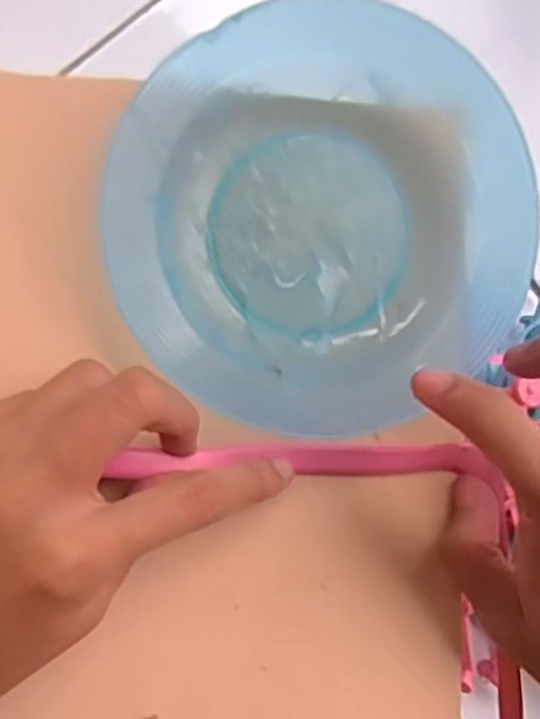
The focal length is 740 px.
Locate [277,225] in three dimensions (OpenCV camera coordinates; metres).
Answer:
(0.002, -0.044, 0.249)

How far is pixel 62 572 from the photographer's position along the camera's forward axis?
0.182 m

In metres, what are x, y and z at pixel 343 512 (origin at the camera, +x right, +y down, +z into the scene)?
(0.025, 0.052, 0.248)

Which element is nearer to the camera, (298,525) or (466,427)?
(466,427)

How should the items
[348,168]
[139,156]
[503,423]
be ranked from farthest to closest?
[348,168] > [139,156] > [503,423]

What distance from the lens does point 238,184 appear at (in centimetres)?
24.9

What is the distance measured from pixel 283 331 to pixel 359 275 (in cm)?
3.1

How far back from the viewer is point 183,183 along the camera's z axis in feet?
0.784

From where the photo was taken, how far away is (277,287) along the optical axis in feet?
0.814

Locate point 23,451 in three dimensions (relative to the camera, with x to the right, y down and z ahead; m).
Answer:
(-0.066, 0.025, 0.193)

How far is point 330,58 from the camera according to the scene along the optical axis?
0.245 metres

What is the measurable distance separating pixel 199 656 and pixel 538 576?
109 mm

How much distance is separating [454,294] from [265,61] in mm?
95

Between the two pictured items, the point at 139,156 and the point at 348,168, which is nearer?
the point at 139,156

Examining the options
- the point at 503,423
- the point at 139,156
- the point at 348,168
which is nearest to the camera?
the point at 503,423

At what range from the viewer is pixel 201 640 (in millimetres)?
238

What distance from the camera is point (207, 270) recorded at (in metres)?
0.242

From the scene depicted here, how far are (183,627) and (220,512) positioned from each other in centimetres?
5.5

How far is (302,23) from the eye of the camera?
23.9 centimetres

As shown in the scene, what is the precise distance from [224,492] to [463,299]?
0.335ft

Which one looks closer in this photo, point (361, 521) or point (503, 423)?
point (503, 423)

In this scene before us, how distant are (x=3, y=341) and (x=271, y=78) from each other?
0.120m

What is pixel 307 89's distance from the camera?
24.8 cm
